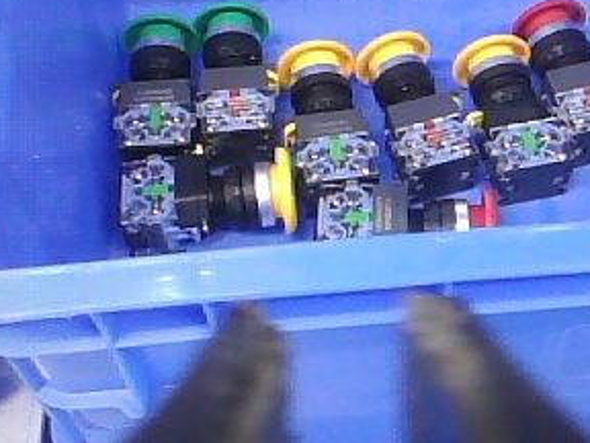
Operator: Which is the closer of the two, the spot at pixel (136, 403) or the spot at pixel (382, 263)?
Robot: spot at pixel (382, 263)
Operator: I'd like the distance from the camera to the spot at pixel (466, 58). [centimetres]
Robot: 47.2
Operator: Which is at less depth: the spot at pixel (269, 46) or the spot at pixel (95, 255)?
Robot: spot at pixel (95, 255)
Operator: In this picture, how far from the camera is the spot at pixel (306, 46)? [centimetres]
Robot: 47.0
